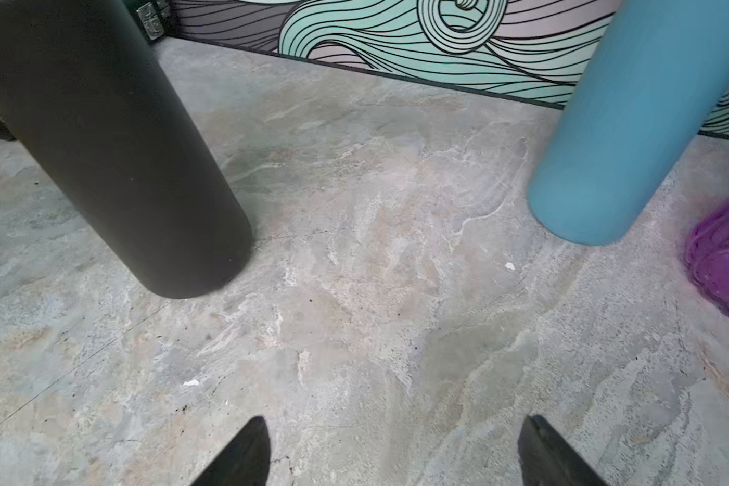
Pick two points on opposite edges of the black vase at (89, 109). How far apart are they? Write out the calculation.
True size ≈ 8.2 cm
Opposite edges: (32, 154), (155, 59)
Size in pixels = √((155 − 32)² + (154 − 59)²) = 155 px
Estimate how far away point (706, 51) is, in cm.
20.9
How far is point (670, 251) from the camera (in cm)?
34.8
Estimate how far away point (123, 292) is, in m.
0.304
